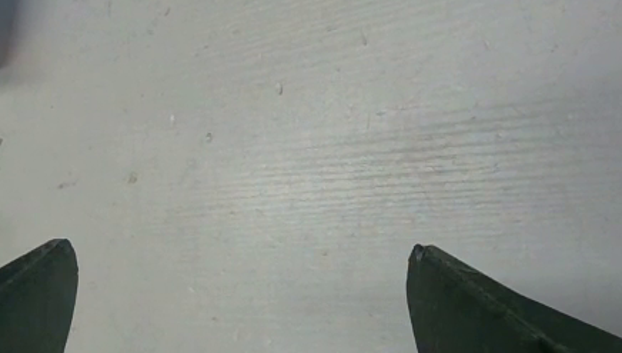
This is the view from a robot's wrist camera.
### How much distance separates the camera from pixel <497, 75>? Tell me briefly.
Close to 22.3 cm.

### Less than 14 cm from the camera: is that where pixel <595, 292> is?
no

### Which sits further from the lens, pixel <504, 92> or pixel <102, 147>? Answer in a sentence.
Pixel <102, 147> lies farther out.

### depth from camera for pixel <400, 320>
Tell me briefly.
Approximately 22.7 cm.

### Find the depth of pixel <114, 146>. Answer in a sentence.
I'd say 28.5 cm.

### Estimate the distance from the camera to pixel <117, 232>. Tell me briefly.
28.0 cm.

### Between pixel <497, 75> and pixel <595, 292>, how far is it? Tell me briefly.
Roughly 7.8 cm.

